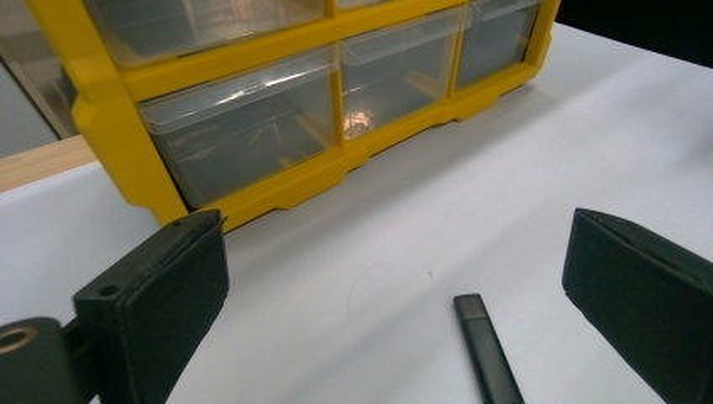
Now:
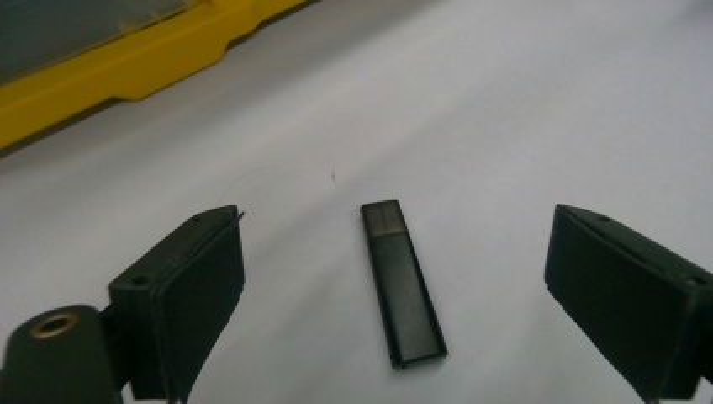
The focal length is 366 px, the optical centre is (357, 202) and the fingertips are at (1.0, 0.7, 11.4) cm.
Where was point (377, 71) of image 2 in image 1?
[453, 196]
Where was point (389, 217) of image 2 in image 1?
[474, 306]
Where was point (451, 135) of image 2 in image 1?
[513, 247]
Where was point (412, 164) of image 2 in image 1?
[487, 267]
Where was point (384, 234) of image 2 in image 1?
[472, 318]
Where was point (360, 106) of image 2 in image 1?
[444, 222]
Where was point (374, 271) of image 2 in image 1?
[467, 344]
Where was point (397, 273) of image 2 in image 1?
[484, 346]
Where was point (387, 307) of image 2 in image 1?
[480, 368]
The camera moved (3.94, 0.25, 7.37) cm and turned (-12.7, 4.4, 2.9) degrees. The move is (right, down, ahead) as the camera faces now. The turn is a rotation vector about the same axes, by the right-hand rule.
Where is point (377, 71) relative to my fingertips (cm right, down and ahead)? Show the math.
In image 1: (453, 196)
Lens distortion: small
Corrected for the turn = (453, 196) rotated by (12.7, -4.4, -2.9) degrees = (423, 110)
Parallax in x = 423 - 377 = 46 px
Pixels from centre = 423 - 357 = 66 px
Depth = (focal length * move right - pixels from centre * move ahead) / parallax = (366 * 3.94 - 66 * 7.37) / 46 = (1442.04 - 486.42) / 46 = 955.62 / 46 = 20.8 cm
Right of the camera = (x - centre x) * depth / focal length = (377 - 357) * 20.8 / 366 = 1.1 cm
Down from the camera = (y - centre y) * depth / focal length = (71 - 202) * 20.8 / 366 = -7.4 cm
From the fingertips = (right, down, depth) - fingertips = (1.1, -7.4, 20.8) - (1.0, 0.7, 11.4) = (0.1, -8.1, 9.4) cm
Is that point where the fingertips would close? no
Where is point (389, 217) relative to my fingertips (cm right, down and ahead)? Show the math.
In image 1: (474, 306)
Lens distortion: small
Corrected for the turn = (474, 306) rotated by (12.7, -4.4, -2.9) degrees = (443, 216)
Parallax in x = 443 - 389 = 54 px
Pixels from centre = 443 - 357 = 86 px
Depth = (focal length * move right - pixels from centre * move ahead) / parallax = (366 * 3.94 - 86 * 7.37) / 54 = (1442.04 - 633.82) / 54 = 808.22 / 54 = 15.0 cm
Right of the camera = (x - centre x) * depth / focal length = (389 - 357) * 15.0 / 366 = 1.3 cm
Down from the camera = (y - centre y) * depth / focal length = (217 - 202) * 15.0 / 366 = 0.6 cm
From the fingertips = (right, down, depth) - fingertips = (1.3, 0.6, 15.0) - (1.0, 0.7, 11.4) = (0.3, -0.1, 3.6) cm
Is that point where the fingertips would close? no
